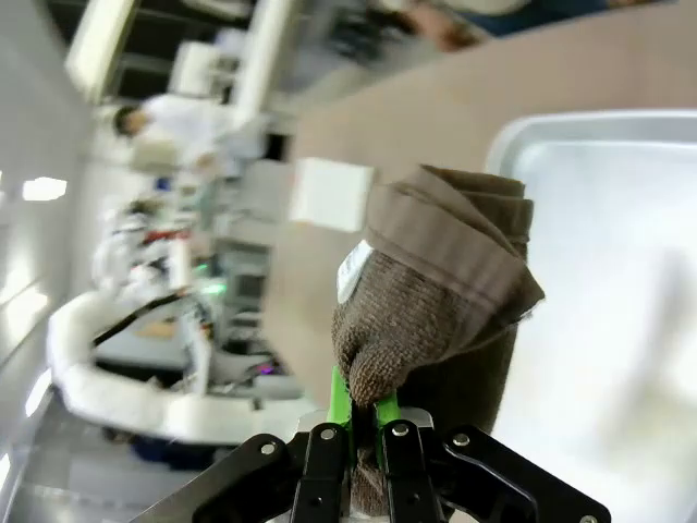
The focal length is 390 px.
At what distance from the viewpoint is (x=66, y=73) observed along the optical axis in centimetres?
316.3

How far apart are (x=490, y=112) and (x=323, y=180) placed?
1.000ft

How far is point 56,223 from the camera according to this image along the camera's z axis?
4008 millimetres

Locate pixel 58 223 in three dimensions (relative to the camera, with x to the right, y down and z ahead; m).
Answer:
(-3.707, -0.572, 4.085)

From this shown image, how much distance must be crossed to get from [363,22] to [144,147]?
403.6 cm

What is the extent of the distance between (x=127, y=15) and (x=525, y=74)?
6657 millimetres

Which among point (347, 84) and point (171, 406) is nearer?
point (171, 406)

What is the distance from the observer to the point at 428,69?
0.521 meters

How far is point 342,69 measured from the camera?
112.43 inches

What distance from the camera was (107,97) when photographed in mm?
4753

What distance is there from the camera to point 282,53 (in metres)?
1.671

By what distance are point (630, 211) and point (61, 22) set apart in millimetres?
6892

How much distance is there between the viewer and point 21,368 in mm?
2952

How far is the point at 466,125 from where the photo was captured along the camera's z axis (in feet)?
1.462

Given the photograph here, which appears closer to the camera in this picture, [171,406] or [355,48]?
[171,406]

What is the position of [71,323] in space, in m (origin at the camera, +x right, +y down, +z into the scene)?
(-0.686, 0.134, 0.807)

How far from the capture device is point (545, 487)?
0.075 meters

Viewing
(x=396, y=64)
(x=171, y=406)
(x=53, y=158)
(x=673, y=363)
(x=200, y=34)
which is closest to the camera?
(x=673, y=363)

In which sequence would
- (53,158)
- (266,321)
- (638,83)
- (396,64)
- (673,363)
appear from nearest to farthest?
(673,363), (638,83), (266,321), (396,64), (53,158)

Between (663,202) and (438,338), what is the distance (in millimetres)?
256

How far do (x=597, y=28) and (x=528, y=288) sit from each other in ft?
1.136

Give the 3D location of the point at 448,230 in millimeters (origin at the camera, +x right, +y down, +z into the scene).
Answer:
(27, -11, 108)

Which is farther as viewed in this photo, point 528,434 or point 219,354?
point 219,354
